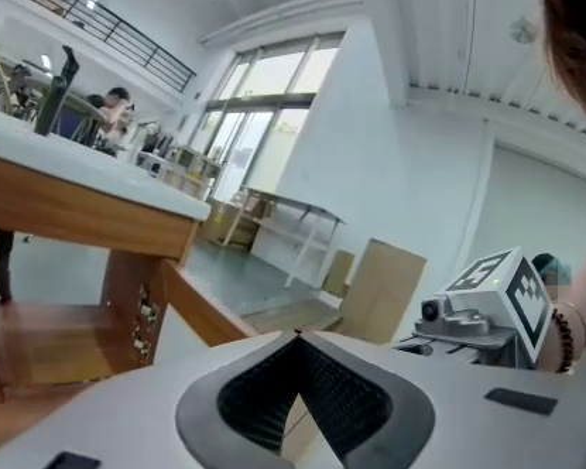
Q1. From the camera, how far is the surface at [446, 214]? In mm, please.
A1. 1831 mm or so.

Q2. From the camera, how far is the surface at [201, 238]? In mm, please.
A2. 2297 mm or so.

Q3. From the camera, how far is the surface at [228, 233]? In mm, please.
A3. 2368 mm or so.

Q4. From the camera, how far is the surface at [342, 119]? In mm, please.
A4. 2518 mm or so.

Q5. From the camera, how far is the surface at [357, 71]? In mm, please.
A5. 2493 mm or so.

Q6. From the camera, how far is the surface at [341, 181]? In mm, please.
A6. 2422 mm or so.

